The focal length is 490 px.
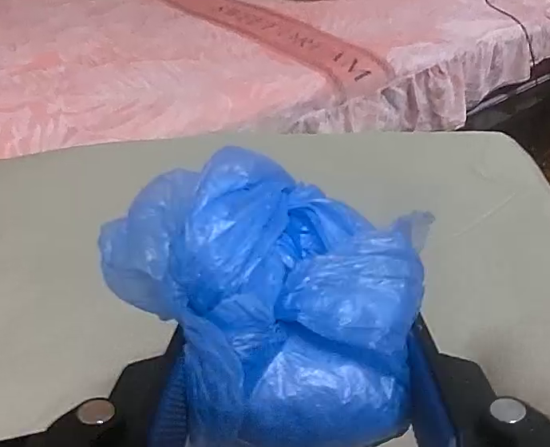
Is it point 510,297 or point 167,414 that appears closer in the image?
point 167,414

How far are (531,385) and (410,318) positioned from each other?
0.221 metres

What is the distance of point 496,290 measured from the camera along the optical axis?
32.7cm

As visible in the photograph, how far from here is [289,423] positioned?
9.3cm

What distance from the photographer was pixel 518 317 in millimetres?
308

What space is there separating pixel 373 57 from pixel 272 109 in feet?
0.830

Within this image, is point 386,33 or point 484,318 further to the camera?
point 386,33

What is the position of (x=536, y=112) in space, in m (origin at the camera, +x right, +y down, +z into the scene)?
(0.716, -0.299, 1.184)

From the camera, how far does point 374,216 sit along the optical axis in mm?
390

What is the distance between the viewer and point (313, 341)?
0.322 feet

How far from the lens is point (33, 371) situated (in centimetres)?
27.9

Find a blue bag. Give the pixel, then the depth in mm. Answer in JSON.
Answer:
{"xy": [275, 287], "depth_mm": 101}

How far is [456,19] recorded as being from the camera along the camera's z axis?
0.995 meters

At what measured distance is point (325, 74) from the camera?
763mm

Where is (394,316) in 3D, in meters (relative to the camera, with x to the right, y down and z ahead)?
(0.025, 0.020, 0.101)

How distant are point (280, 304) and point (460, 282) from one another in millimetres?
271

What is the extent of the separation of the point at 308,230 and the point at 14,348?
0.272 m

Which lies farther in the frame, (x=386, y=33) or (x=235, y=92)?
(x=386, y=33)
